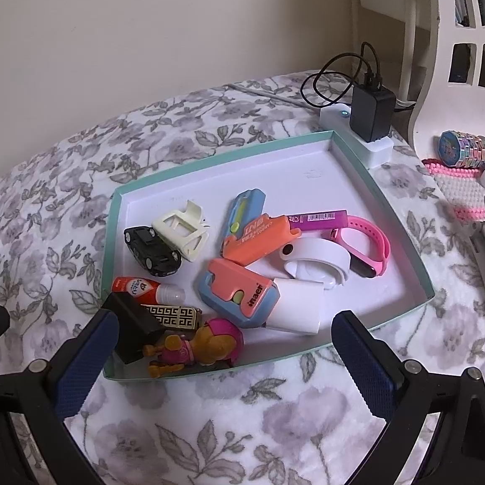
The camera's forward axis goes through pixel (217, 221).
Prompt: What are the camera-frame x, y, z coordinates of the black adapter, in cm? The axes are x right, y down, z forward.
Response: [16.8, -14.6, 22.6]

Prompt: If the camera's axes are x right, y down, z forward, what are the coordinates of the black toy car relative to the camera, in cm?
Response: [-5.7, 2.3, 23.4]

